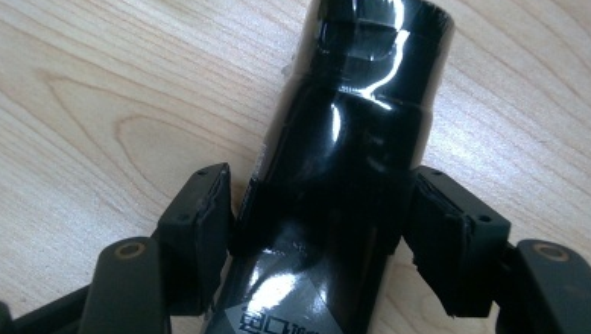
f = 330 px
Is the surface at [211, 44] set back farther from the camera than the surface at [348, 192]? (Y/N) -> Y
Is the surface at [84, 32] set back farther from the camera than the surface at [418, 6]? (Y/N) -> Y
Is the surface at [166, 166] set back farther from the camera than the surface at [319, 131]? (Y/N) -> Y
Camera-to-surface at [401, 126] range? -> 7.1 cm
